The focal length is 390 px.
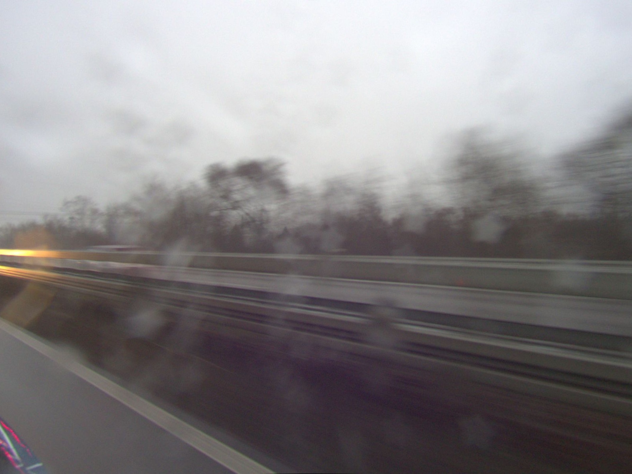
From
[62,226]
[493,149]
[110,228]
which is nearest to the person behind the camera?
[493,149]

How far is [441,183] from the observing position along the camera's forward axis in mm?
22589

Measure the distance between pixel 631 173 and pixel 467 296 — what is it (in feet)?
63.8

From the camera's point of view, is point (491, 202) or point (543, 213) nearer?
point (543, 213)

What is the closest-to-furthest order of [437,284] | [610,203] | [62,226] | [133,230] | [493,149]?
[437,284]
[610,203]
[493,149]
[133,230]
[62,226]

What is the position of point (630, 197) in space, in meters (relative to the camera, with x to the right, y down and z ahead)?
(13.00, -1.58, 16.33)

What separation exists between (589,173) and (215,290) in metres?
16.2

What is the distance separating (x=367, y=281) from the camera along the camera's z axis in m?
3.62

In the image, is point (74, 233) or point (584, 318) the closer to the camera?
point (584, 318)

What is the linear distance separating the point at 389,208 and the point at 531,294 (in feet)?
67.0

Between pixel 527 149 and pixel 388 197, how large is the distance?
7.54 metres

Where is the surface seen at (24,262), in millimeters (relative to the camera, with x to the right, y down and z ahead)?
(-8785, 758, 11860)

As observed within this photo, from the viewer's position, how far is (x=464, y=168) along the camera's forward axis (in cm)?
2091

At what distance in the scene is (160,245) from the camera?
38.7m

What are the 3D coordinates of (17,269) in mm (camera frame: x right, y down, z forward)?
(-9805, 1037, 12929)

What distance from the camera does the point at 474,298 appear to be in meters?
3.02

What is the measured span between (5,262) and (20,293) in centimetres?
338

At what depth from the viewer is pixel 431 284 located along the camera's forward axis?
326 centimetres

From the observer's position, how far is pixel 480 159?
20283 millimetres

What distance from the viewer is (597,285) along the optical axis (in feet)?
8.22

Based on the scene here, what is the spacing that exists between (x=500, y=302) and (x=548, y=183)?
21089mm

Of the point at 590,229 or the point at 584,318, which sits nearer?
the point at 584,318

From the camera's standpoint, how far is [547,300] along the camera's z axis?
8.78 ft
